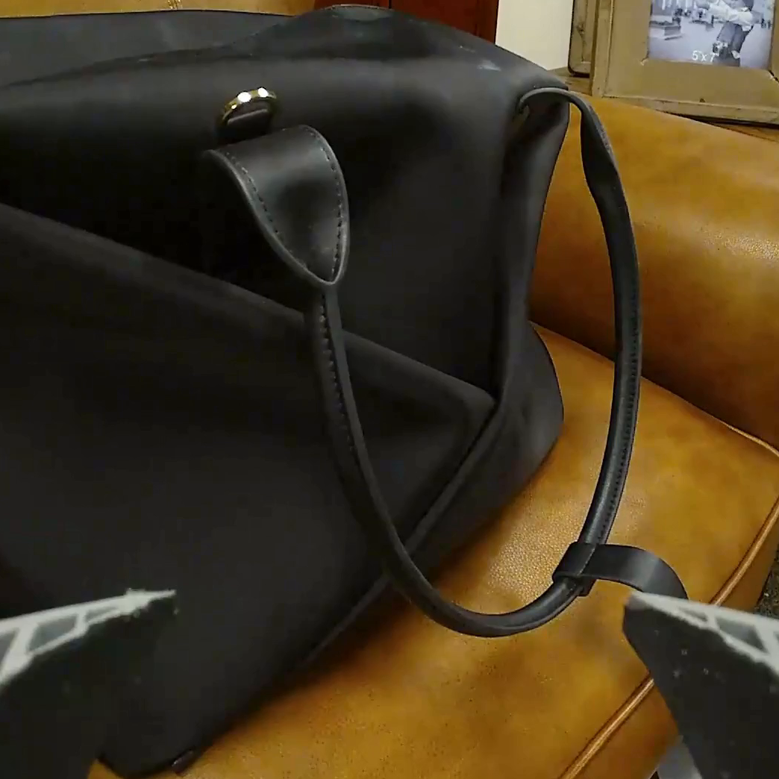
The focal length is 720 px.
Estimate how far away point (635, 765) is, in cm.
39.6
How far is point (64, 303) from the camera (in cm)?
21.1
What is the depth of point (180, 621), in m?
0.275
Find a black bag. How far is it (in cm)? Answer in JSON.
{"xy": [95, 280], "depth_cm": 21.0}
